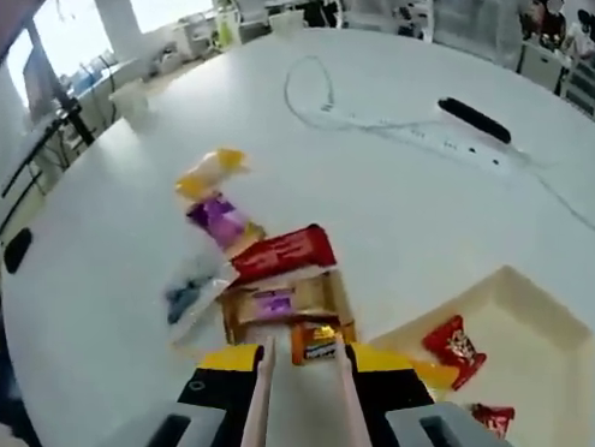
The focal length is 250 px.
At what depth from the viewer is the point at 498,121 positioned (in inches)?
11.12

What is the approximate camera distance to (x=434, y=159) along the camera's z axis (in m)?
0.243

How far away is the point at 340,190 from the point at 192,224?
0.472 ft

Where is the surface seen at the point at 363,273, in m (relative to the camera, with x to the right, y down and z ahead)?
(0.048, 0.037, 0.181)

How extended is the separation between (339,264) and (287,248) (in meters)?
0.041

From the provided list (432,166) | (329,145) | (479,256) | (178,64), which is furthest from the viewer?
(178,64)

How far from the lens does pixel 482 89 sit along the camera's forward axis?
0.353 m

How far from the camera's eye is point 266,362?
0.087 metres

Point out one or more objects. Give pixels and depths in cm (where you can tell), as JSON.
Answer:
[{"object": "white bench", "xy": [422, 207], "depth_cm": 20.8}, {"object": "container", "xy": [542, 327]}, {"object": "orange snack", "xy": [317, 343], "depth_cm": 14.8}]

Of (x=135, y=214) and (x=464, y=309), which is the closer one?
(x=464, y=309)

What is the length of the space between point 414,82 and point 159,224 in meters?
0.447

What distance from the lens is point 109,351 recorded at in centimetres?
16.1

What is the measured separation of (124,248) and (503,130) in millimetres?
489

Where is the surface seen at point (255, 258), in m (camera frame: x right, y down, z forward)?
(-0.031, 0.026, 0.184)

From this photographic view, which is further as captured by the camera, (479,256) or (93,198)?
(93,198)

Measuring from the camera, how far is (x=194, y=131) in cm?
34.1

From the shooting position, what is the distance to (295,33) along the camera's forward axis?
687mm

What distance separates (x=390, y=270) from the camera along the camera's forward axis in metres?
0.179
